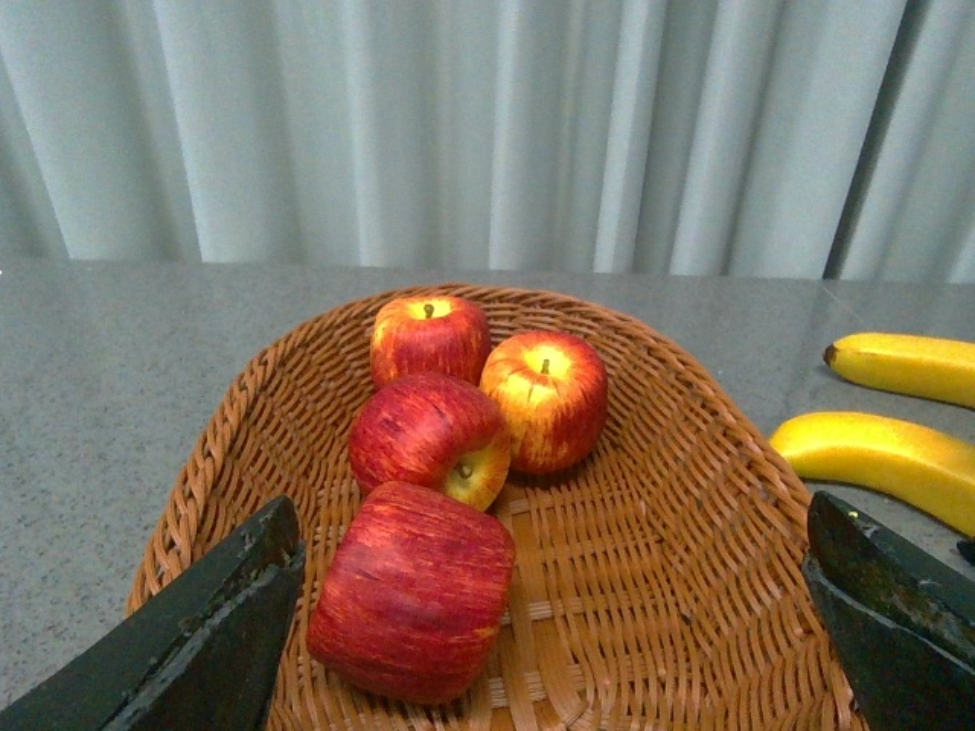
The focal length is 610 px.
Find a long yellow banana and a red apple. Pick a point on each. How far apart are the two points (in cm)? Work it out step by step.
Long yellow banana: pixel (905, 460), depth ≈ 31.9 cm
Red apple: pixel (546, 379), depth ≈ 29.0 cm
Offset in the image plane ≈ 19.8 cm
Depth offset = 31.9 − 29.0 = 2.9 cm
Straight-line distance = √(offset in the image plane² + depth offset²) = √(19.8² + 2.9²) = 20.0 cm
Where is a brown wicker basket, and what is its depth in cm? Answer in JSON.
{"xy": [661, 612], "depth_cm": 25.0}
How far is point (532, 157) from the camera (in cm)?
58.3
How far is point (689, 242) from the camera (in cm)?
61.8
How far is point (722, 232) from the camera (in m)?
0.61
